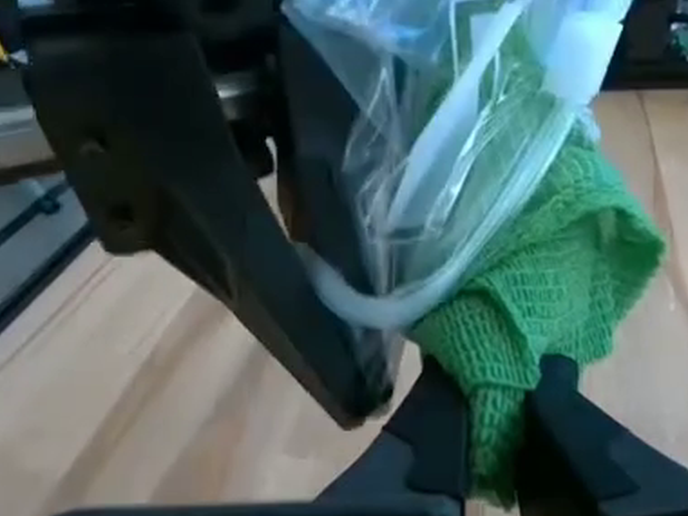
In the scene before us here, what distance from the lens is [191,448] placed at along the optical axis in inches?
10.09

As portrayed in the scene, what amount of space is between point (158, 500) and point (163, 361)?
80 millimetres

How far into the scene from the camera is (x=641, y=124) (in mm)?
400

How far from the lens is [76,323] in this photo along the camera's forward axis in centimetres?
34.3

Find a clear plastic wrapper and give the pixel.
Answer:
(451, 107)

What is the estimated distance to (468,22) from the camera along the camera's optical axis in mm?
104

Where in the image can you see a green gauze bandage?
(554, 261)

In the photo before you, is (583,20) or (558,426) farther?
(583,20)

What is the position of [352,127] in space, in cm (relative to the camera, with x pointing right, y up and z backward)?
(0.2, 2.5, -11.5)

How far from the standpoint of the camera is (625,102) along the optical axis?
16.93 inches

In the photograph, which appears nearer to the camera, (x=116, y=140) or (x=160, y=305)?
(x=116, y=140)

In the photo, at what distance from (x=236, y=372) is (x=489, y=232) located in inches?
8.36

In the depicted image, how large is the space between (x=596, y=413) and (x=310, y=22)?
0.087 m

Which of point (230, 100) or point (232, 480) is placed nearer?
point (230, 100)

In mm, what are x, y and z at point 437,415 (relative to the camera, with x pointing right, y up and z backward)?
(13, -21, -78)

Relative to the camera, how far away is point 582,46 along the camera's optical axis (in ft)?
0.330

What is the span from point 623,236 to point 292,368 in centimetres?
6.8

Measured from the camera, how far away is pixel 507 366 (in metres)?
0.089

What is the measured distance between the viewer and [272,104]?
12.5cm
